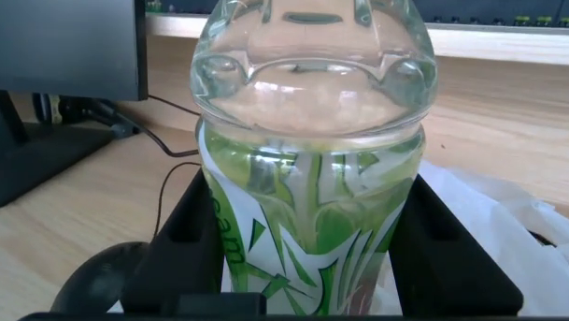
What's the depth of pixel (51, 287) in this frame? 23.4 centimetres
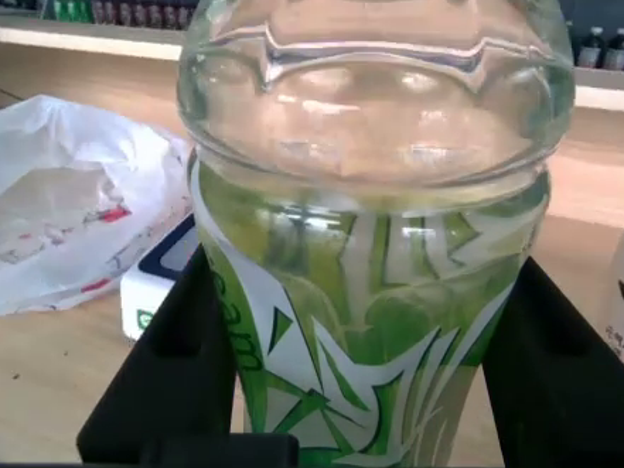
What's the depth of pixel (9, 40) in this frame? 67.5 centimetres
